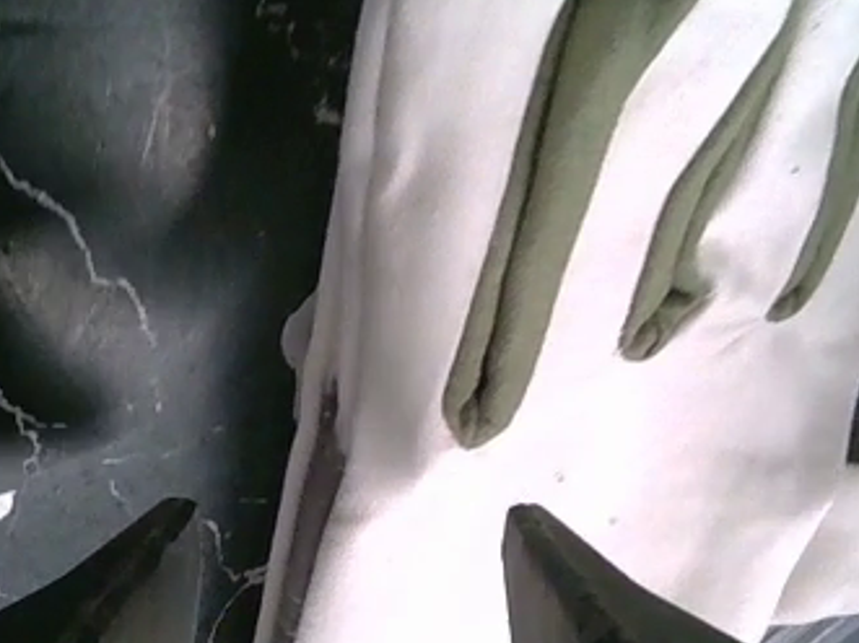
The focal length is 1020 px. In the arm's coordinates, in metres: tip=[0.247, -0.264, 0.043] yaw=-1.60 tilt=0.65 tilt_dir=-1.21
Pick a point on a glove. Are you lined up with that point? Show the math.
Glove: at (631, 138)
Going straight down, the gripper lands at: (244, 414)
Offset right in the image ≈ 0.045 m
Offset up in the image ≈ 0.050 m
Image right, in the arm's axes = (cos(yaw), sin(yaw)) = (cos(-1.60), sin(-1.60)) = (-0.029, -1.000)
Image up, in the arm's axes = (-sin(yaw), cos(yaw)) = (1.000, -0.029)
Move = offset right × image right + offset up × image up = 0.045 × (-0.029, -1.000) + 0.050 × (1.000, -0.029) = (0.049, -0.046) m
Goal = tip + move = (0.247, -0.264) + (0.049, -0.046) = (0.296, -0.310) m
Length of the move = √(0.049² + (-0.046)²) = 0.067 m
Lined up (within 0.02 m)? 0.067 ≥ 0.02, so no
